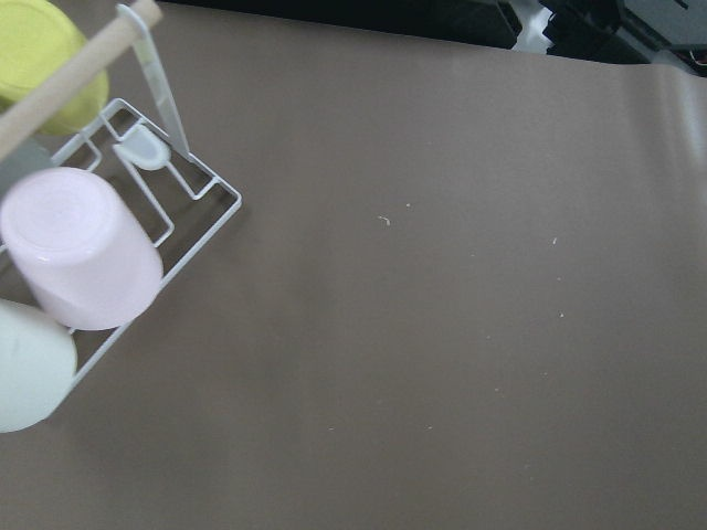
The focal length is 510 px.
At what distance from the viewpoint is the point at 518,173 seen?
49.4 cm

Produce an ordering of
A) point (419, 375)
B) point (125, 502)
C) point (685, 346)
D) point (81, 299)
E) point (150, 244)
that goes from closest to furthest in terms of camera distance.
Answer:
point (81, 299), point (150, 244), point (125, 502), point (419, 375), point (685, 346)

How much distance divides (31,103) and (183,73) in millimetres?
219

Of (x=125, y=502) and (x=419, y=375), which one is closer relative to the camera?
(x=125, y=502)

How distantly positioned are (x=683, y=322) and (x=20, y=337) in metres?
0.544

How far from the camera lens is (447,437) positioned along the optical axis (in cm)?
42.9

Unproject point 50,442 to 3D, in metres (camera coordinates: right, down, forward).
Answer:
(-0.221, 0.127, 0.372)

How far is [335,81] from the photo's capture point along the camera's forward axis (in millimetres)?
475

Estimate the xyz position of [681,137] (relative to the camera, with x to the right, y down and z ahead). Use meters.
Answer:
(0.346, -0.138, 0.542)

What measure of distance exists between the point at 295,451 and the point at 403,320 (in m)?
0.138

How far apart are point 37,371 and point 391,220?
0.291 metres

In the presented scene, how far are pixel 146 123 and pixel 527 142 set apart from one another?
0.350 m

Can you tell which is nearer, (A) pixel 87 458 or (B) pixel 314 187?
(A) pixel 87 458

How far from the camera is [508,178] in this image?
1.609 ft

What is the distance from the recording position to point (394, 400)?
1.399 ft

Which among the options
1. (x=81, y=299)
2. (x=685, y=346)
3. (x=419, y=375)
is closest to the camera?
(x=81, y=299)

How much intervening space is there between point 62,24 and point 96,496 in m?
0.313

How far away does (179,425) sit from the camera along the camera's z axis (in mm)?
391

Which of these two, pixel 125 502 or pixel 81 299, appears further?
pixel 125 502

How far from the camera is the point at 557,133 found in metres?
0.512

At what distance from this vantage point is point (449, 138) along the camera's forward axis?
487 millimetres

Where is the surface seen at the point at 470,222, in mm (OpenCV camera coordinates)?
(107, -42, 473)

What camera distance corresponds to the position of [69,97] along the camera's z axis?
0.261 metres
